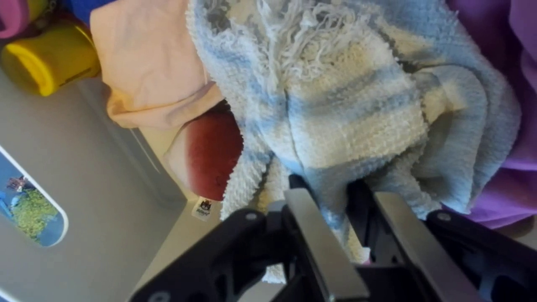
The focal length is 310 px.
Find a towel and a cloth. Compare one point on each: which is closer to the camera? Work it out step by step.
Towel: pixel (370, 97), depth ≈ 12.3 cm
Cloth: pixel (165, 91), depth ≈ 21.4 cm
Depths: 12.3 < 21.4
Answer: towel
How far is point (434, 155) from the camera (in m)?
0.14
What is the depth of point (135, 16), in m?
0.19
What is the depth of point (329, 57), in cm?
12.1
